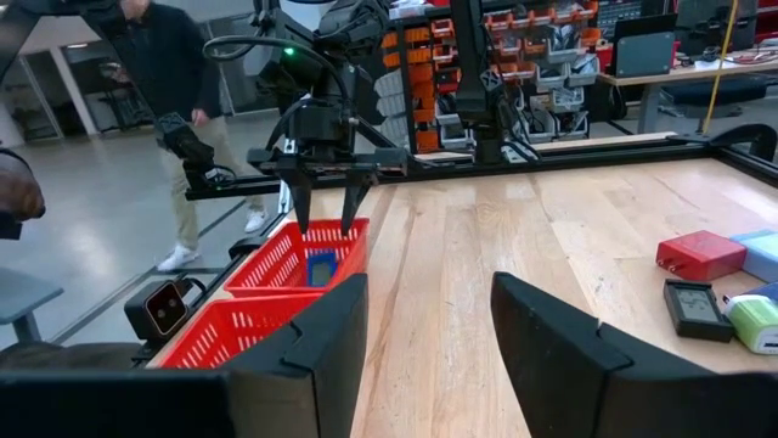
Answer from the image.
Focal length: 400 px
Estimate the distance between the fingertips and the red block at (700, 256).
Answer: About 15 inches
